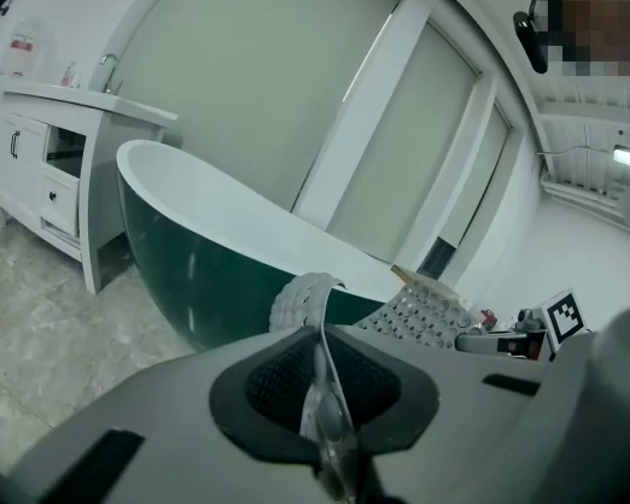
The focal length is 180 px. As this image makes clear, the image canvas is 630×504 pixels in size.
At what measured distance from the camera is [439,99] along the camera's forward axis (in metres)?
1.01

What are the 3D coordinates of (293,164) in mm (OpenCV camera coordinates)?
(-132, -542, 1047)

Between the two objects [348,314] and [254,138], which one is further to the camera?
[254,138]

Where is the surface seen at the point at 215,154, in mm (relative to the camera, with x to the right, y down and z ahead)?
(-594, -567, 910)

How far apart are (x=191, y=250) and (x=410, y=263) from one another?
1.53 meters

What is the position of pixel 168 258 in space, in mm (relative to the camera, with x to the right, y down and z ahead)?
(-289, 19, 305)

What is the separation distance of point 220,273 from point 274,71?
116.8 centimetres

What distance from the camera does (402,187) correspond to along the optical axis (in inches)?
50.78

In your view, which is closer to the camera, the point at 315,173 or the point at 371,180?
the point at 315,173

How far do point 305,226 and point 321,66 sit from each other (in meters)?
1.01

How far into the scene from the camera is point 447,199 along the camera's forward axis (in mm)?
1229

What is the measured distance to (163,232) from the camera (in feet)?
0.90

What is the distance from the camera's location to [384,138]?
108.9 centimetres

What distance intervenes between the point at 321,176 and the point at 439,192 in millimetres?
1043

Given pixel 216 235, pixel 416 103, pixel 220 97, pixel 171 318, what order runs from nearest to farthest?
pixel 216 235
pixel 171 318
pixel 220 97
pixel 416 103

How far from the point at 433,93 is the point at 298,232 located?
5.041ft

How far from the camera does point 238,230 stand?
85.3cm

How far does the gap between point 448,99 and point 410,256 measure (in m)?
1.40

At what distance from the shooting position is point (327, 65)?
79.3cm

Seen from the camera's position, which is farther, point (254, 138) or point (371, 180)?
point (371, 180)

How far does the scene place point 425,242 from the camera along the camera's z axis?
1.35 meters

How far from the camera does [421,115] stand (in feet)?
3.45

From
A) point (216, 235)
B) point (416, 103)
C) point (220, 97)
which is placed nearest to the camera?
point (216, 235)
